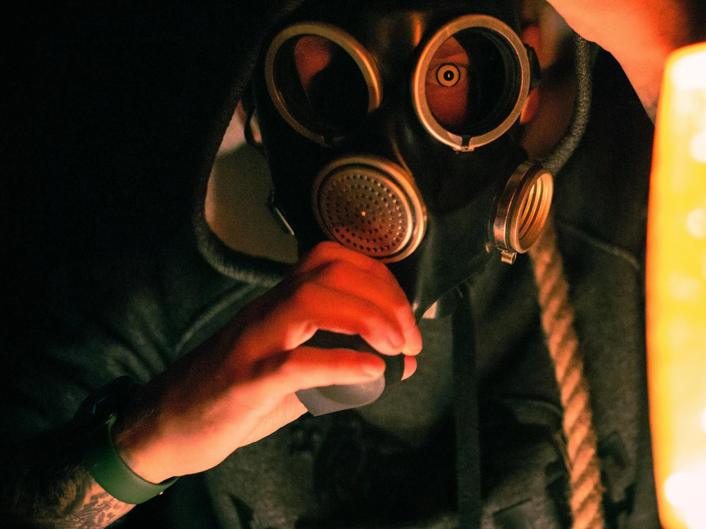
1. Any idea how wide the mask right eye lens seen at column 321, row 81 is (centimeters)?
6.8 centimeters
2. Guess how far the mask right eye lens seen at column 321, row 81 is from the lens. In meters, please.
0.367 meters
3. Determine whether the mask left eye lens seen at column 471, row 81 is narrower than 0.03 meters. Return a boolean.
false
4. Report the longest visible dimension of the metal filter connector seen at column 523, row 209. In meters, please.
0.061 meters
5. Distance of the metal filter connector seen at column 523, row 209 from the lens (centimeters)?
38.4 centimeters
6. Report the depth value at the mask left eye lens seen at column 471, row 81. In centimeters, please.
36.8 centimeters
